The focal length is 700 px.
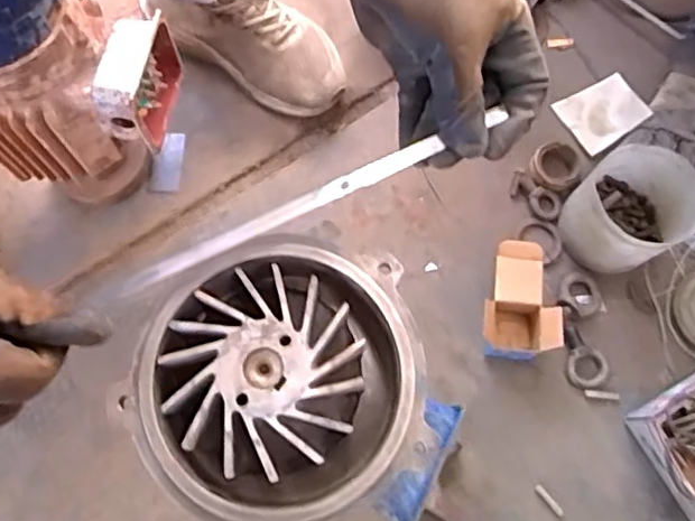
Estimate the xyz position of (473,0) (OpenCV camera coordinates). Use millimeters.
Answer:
(68, -141, 368)

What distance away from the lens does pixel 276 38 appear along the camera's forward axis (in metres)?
0.843

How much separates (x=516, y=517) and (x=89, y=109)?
61.6 cm

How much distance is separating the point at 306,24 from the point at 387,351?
22.24 inches

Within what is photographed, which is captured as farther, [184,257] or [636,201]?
[636,201]

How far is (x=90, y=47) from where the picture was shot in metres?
0.608

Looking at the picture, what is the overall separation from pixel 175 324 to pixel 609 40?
0.761 m

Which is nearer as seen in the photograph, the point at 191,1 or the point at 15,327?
the point at 15,327

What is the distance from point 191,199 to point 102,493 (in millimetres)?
348

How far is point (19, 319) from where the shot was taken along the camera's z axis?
35.3 cm

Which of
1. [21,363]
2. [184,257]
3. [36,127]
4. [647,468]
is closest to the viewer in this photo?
[21,363]

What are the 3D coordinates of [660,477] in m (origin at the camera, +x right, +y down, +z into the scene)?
(0.345, 0.237, 0.803)

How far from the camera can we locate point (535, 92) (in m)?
0.415

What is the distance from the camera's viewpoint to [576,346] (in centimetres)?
82.5

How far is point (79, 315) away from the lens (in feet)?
1.204

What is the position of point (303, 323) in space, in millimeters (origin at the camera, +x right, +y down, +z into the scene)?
(-25, 34, 397)

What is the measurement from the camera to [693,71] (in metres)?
0.855

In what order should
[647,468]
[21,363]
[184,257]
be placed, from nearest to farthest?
1. [21,363]
2. [184,257]
3. [647,468]

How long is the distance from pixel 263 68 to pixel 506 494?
1.846ft

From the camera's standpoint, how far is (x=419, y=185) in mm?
877

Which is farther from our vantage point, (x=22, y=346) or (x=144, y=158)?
(x=144, y=158)

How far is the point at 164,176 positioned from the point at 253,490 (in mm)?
535

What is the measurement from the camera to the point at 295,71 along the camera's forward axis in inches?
33.02
